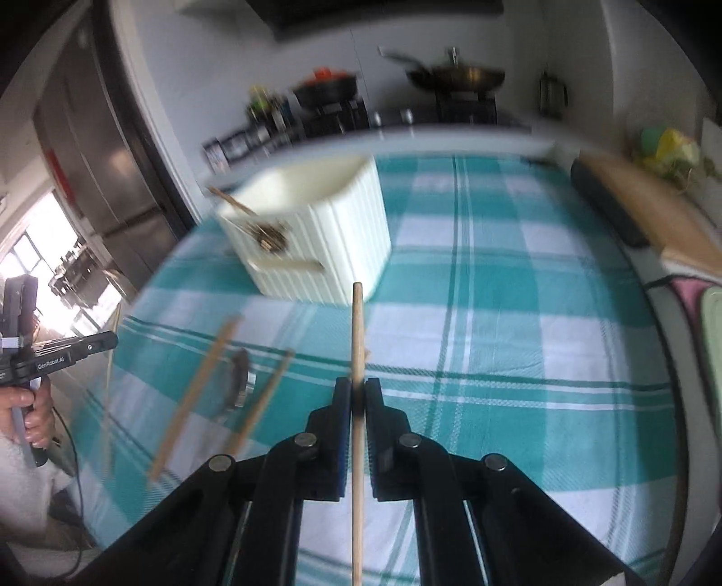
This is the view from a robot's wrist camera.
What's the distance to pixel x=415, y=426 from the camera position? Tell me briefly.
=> 8.0 inches or so.
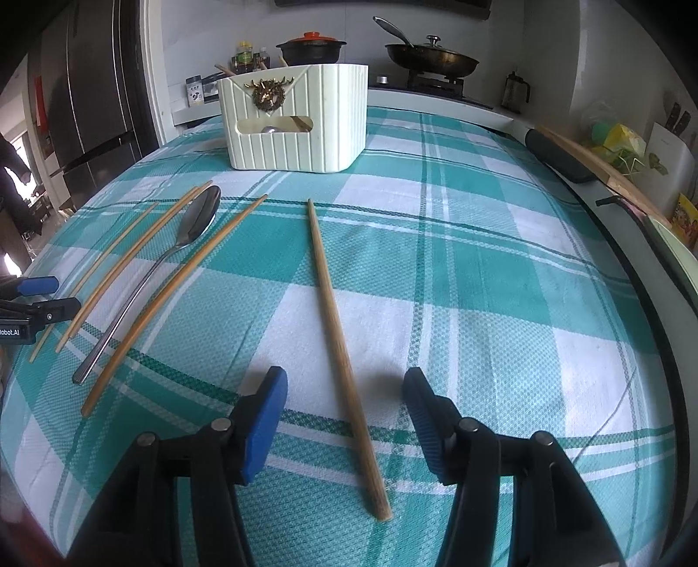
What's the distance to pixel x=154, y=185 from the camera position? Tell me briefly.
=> 11.5 inches or so.
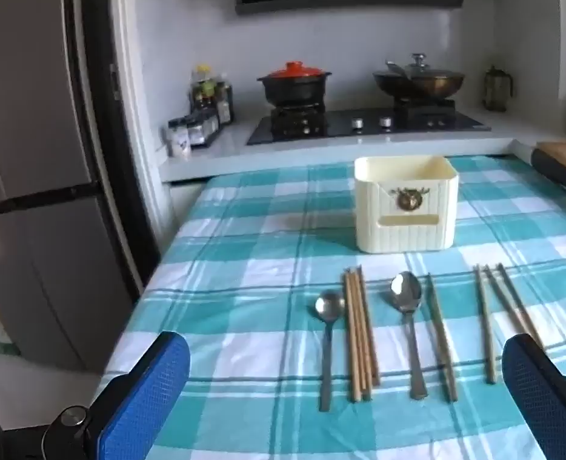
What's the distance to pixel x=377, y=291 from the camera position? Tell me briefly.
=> 19.8 inches or so.
